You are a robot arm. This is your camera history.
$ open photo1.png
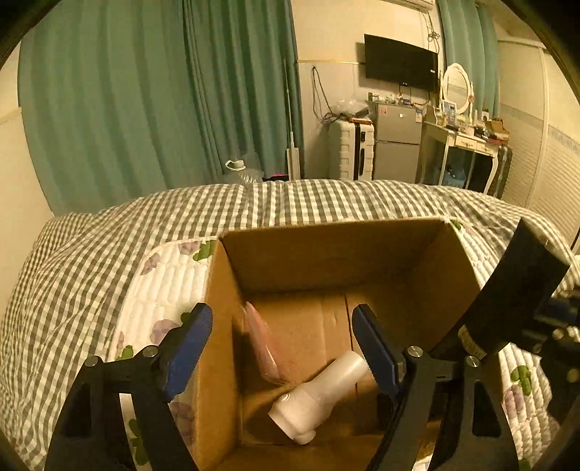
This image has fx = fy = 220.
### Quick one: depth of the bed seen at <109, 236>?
About 32 cm

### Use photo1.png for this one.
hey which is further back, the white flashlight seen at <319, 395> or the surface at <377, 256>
The surface at <377, 256>

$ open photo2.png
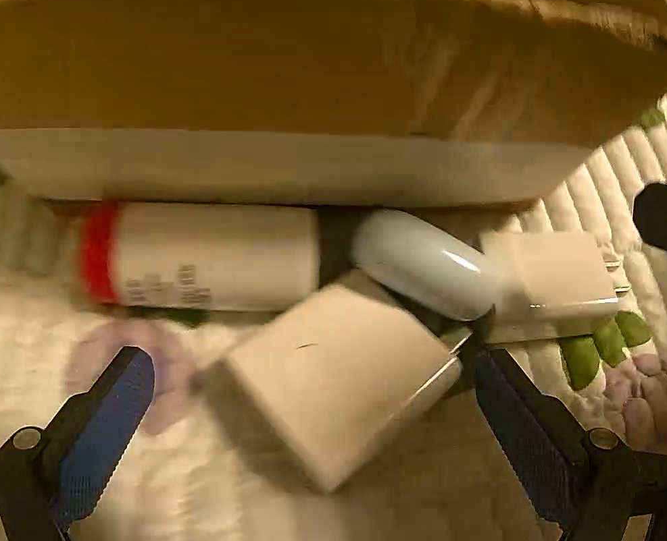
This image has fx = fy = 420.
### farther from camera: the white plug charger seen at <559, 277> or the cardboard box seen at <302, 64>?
The white plug charger

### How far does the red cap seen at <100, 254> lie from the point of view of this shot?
About 12 cm

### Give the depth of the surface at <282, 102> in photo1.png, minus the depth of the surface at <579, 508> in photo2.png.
160 cm

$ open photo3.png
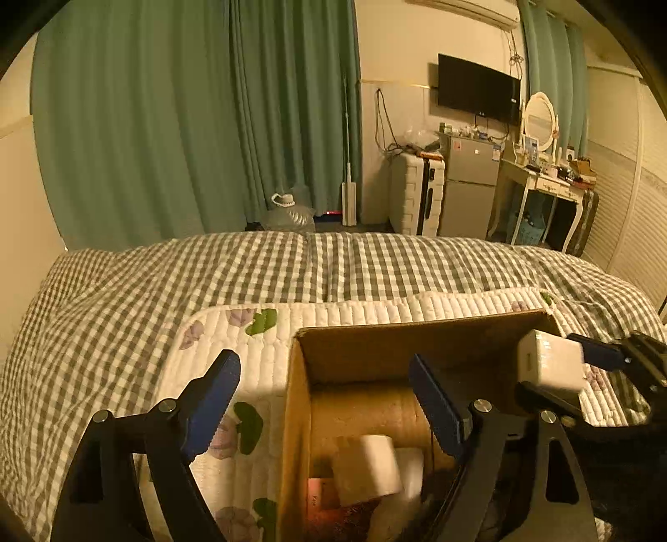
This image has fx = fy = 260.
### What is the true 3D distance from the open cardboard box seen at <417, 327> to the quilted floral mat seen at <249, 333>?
About 19 cm

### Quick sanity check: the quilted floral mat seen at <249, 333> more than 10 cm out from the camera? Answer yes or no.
Yes

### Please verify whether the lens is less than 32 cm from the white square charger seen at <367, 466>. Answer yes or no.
Yes

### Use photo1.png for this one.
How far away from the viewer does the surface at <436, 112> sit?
About 131 cm

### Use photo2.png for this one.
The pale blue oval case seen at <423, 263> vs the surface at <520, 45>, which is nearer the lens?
The surface at <520, 45>

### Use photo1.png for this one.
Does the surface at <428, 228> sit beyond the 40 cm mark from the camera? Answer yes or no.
No

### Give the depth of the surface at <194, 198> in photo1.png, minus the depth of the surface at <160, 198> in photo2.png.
28 cm

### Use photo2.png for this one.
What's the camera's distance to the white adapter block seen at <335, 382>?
About 11 cm

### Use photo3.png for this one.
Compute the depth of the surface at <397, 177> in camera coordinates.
About 158 cm

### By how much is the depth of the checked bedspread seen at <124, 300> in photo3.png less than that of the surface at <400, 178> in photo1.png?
129 cm

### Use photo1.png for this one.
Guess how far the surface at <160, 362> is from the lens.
About 6 cm

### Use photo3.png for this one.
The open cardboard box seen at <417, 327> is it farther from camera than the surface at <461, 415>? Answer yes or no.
Yes

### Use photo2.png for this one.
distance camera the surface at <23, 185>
About 12 cm

